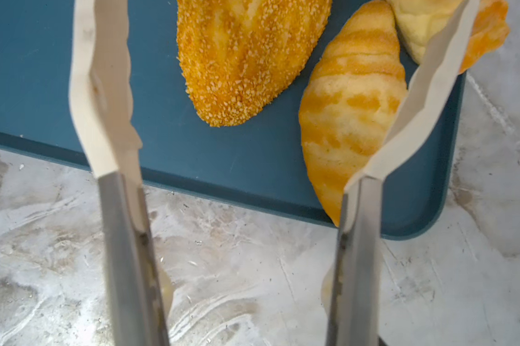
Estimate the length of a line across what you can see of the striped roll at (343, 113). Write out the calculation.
True size ≈ 11.5 cm
Endpoints: (310, 182), (393, 14)
Apparent size = sqrt((393 - 310)^2 + (182 - 14)^2) = 187 px
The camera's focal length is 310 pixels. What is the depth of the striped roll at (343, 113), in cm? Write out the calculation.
Distance from the camera = focal length * true size / apparent size = 310 * 11.5 / 187 = 19.1 cm
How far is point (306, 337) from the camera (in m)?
0.221
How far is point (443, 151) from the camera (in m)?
0.227
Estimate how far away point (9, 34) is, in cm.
21.9
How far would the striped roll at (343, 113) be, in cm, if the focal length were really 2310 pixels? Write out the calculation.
Distance from the camera = focal length * true size / apparent size = 2310 * 11.5 / 187 = 142.1 cm
